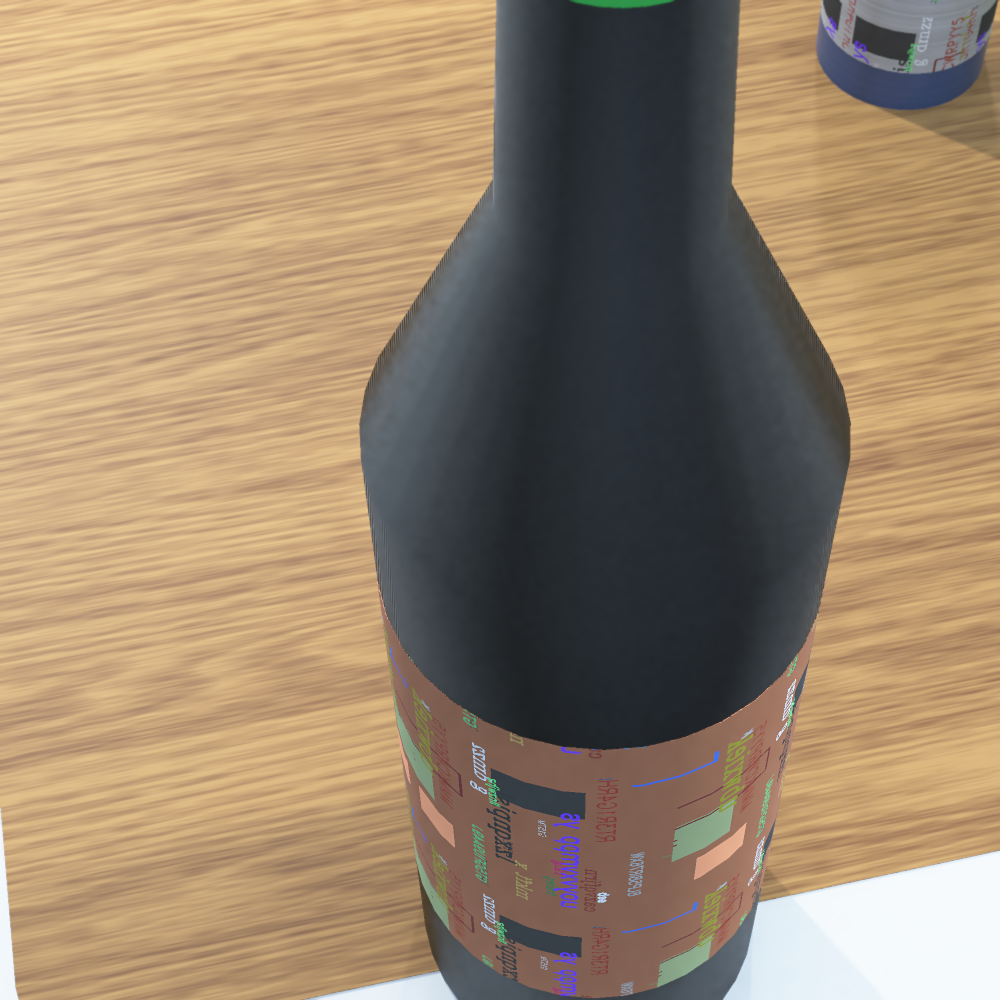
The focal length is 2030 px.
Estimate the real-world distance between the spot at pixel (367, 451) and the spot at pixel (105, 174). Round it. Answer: about 13 inches
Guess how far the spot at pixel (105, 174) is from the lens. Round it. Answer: about 24 inches
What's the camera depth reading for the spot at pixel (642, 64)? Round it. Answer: about 9 inches
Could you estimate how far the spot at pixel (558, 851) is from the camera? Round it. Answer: about 14 inches
